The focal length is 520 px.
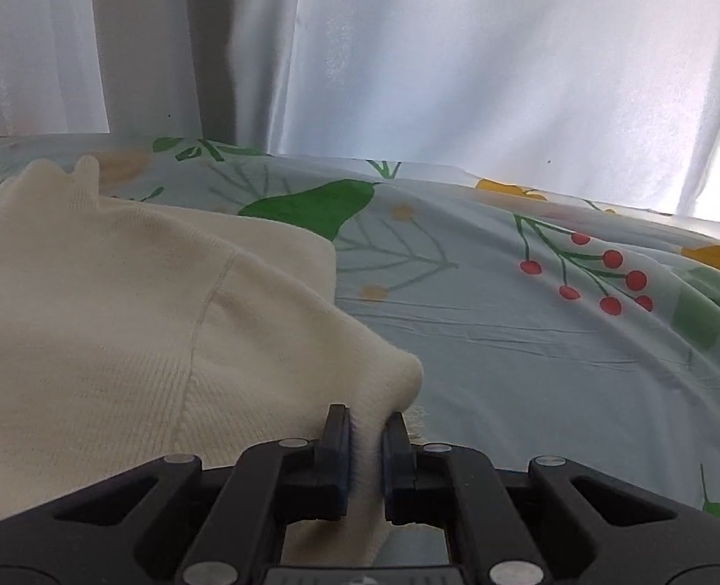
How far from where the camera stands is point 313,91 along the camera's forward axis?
0.370m

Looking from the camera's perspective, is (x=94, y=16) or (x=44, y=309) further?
(x=94, y=16)

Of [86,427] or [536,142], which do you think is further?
[536,142]

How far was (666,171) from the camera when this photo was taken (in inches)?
13.96

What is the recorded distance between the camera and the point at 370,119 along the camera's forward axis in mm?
384

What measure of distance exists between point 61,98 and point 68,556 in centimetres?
46.7

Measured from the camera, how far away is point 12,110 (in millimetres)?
395

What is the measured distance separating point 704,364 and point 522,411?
107 millimetres

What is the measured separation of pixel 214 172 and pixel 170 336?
192mm

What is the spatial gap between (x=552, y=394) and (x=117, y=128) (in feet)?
1.281

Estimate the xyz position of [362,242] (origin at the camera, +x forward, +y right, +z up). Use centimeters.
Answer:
(28.0, 0.1, 2.7)

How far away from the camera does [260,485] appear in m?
0.077

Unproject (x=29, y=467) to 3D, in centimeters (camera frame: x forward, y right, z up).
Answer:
(11.3, -8.9, -4.6)

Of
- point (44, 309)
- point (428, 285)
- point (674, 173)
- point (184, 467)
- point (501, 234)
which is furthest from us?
point (674, 173)

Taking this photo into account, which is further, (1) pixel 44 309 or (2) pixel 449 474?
(1) pixel 44 309

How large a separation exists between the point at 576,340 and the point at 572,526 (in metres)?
0.180

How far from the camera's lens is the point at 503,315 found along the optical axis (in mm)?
241

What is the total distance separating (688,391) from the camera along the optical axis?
0.203m

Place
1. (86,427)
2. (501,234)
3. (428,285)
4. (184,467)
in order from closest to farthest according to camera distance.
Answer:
1. (184,467)
2. (86,427)
3. (428,285)
4. (501,234)

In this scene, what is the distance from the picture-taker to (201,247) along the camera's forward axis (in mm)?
195

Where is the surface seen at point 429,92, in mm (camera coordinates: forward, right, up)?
(362, 51, 148)

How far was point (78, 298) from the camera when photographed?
0.551ft

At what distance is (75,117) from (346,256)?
1.059 ft
